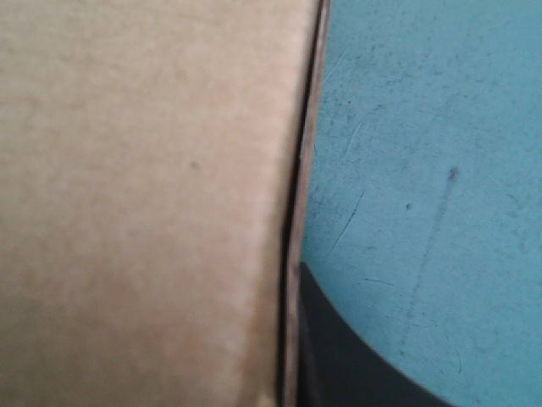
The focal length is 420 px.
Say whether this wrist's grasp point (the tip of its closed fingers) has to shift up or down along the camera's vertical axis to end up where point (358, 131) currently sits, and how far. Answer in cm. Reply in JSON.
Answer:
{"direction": "up", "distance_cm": 7.0}

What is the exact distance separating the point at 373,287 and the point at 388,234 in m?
0.037

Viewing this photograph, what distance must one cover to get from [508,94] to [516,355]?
0.573 ft

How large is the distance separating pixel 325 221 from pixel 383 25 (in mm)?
159

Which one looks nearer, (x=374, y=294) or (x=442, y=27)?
(x=374, y=294)

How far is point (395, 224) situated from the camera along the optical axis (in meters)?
0.284

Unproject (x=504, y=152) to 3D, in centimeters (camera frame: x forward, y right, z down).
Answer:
(29.0, 16.1, -2.2)

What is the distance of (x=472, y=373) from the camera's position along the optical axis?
10.18 inches

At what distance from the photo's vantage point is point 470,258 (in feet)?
0.901

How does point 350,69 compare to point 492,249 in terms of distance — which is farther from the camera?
point 350,69

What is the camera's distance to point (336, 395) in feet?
0.204

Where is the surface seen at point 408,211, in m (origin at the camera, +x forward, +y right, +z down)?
(0.286, 0.094, 0.019)

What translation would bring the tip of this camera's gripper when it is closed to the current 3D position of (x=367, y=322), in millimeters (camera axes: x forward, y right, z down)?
(149, 61, 57)

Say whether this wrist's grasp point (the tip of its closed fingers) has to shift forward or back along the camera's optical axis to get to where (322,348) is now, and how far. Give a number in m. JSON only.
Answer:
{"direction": "back", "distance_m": 0.044}

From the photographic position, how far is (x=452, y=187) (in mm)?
287

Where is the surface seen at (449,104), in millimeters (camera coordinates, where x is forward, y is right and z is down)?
(302, 129, -57)

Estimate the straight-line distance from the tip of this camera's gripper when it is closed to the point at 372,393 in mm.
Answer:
61

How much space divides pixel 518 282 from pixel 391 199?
0.304 ft

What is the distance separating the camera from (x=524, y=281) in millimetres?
268

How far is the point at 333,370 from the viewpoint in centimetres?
7.0

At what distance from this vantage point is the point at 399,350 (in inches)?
10.45

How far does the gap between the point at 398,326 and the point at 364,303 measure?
0.97 inches

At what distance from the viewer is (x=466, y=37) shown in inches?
12.38

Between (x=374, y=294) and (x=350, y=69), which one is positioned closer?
(x=374, y=294)
